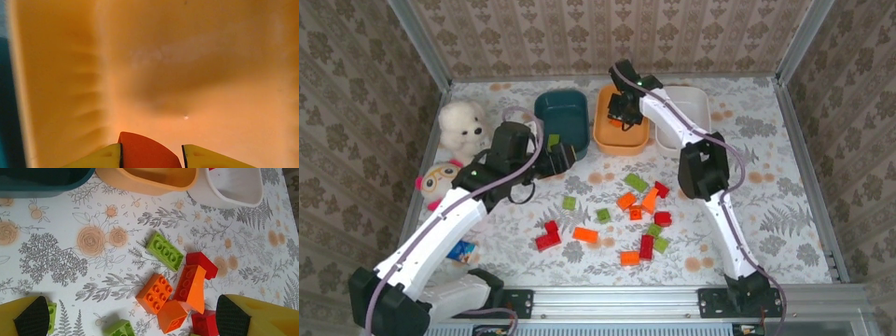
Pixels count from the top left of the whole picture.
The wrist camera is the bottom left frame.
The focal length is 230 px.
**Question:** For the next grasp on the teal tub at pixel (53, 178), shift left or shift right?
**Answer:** left

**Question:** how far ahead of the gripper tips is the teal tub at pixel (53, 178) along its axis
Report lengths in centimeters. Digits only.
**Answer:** 22.6

